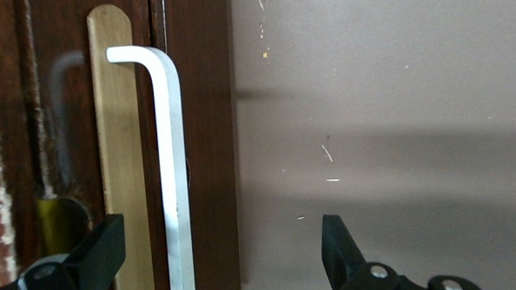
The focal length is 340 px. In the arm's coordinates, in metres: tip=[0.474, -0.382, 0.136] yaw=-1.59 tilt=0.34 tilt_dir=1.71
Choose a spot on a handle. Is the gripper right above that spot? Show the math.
Handle: at (168, 144)
Spot straight below the gripper: (287, 143)
Gap right in the picture ≈ -0.019 m
Gap up in the picture ≈ 0.042 m
Picture right, in the arm's axes = (cos(yaw), sin(yaw)) = (cos(-1.59), sin(-1.59)) = (-0.019, -1.000)
Picture up, in the arm's axes = (-sin(yaw), cos(yaw)) = (1.000, -0.019)
Move = gap right · picture right + gap up · picture up = -0.019 · (-0.019, -1.000) + 0.042 · (1.000, -0.019) = (0.042, 0.018) m
Goal = tip + move = (0.474, -0.382) + (0.042, 0.018) = (0.516, -0.364) m
Length of the move = √(0.042² + 0.018²) = 0.046 m
Lined up (within 0.02 m)? 0.046 ≥ 0.02, so no
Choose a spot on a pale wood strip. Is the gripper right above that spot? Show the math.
Pale wood strip: at (121, 144)
Spot straight below the gripper: (287, 143)
Gap right in the picture ≈ -0.047 m
Gap up in the picture ≈ 0.039 m
Picture right, in the arm's axes = (cos(yaw), sin(yaw)) = (cos(-1.59), sin(-1.59)) = (-0.019, -1.000)
Picture up, in the arm's axes = (-sin(yaw), cos(yaw)) = (1.000, -0.019)
Move = gap right · picture right + gap up · picture up = -0.047 · (-0.019, -1.000) + 0.039 · (1.000, -0.019) = (0.040, 0.046) m
Goal = tip + move = (0.474, -0.382) + (0.040, 0.046) = (0.514, -0.336) m
Length of the move = √(0.040² + 0.046²) = 0.061 m
Lined up (within 0.02 m)? 0.061 ≥ 0.02, so no
